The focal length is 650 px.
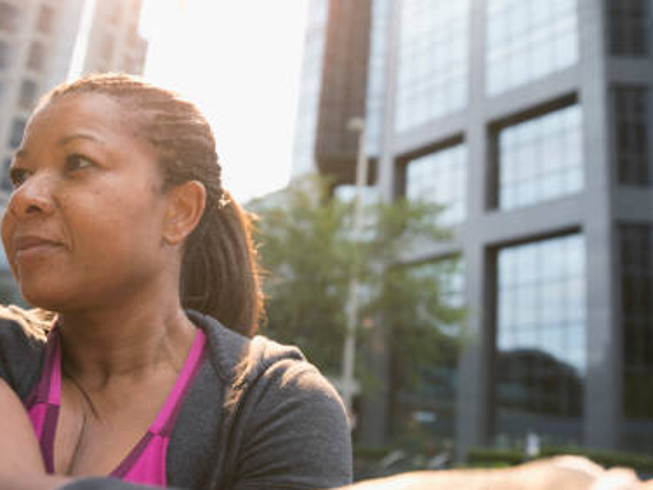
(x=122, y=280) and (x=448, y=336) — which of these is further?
(x=448, y=336)

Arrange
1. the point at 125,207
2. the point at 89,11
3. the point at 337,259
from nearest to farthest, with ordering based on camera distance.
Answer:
the point at 125,207, the point at 337,259, the point at 89,11

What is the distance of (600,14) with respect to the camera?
31819mm

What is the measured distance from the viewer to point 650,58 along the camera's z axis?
3122cm

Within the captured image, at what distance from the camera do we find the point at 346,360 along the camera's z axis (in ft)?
67.4

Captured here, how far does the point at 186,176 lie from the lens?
5.76ft

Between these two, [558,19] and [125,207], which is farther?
[558,19]

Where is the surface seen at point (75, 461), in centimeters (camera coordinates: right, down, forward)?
(-54, 47, 141)

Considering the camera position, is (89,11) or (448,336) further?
(89,11)

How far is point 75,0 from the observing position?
205 ft

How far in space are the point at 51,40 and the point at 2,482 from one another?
74612 mm

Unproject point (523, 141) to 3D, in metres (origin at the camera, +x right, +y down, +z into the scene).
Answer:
(10.44, -5.44, 34.24)

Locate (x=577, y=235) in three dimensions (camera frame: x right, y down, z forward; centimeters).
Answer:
(1206, -44, 3081)

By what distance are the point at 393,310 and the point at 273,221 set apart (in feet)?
16.9

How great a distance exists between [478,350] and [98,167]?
31593 millimetres

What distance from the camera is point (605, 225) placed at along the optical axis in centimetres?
2912

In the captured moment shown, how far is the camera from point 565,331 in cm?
2951

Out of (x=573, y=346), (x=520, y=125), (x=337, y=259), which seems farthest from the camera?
(x=520, y=125)

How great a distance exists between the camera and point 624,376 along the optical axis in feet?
91.2

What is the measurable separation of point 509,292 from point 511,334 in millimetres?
2255

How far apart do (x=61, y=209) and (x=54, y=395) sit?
16.5 inches

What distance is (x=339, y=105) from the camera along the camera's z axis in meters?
52.6

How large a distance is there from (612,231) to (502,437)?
10935mm
